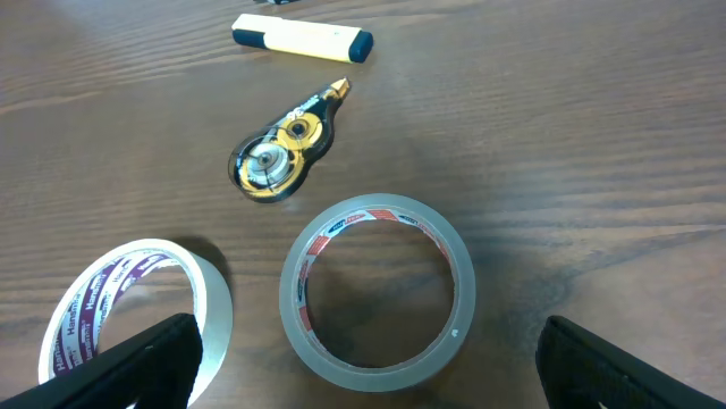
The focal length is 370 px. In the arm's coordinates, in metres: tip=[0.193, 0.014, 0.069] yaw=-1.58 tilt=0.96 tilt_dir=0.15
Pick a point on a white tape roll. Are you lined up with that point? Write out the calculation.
White tape roll: pixel (148, 255)
Going straight down, the gripper lands at: (399, 361)
Offset right in the picture ≈ -0.138 m
Offset up in the picture ≈ 0.055 m
Picture right, in the arm's axes = (cos(yaw), sin(yaw)) = (cos(-1.58), sin(-1.58)) = (-0.009, -1.000)
Picture up, in the arm's axes = (-sin(yaw), cos(yaw)) = (1.000, -0.009)
Move = offset right * picture right + offset up * picture up = -0.138 * (-0.009, -1.000) + 0.055 * (1.000, -0.009) = (0.056, 0.138) m
New position = tip + move = (0.193, 0.014) + (0.056, 0.138) = (0.249, 0.152) m
Length of the move = sqrt(0.056^2 + 0.138^2) = 0.149 m
Lined up (within 0.02 m)? 0.149 >= 0.02, so no
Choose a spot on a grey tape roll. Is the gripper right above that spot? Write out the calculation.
Grey tape roll: pixel (379, 206)
Going straight down, the gripper lands at: (399, 361)
Offset right in the picture ≈ -0.008 m
Offset up in the picture ≈ 0.075 m
Picture right, in the arm's axes = (cos(yaw), sin(yaw)) = (cos(-1.58), sin(-1.58)) = (-0.009, -1.000)
Picture up, in the arm's axes = (-sin(yaw), cos(yaw)) = (1.000, -0.009)
Move = offset right * picture right + offset up * picture up = -0.008 * (-0.009, -1.000) + 0.075 * (1.000, -0.009) = (0.075, 0.007) m
New position = tip + move = (0.193, 0.014) + (0.075, 0.007) = (0.268, 0.021) m
Length of the move = sqrt(0.075^2 + 0.007^2) = 0.075 m
Lined up (within 0.02 m)? 0.075 >= 0.02, so no
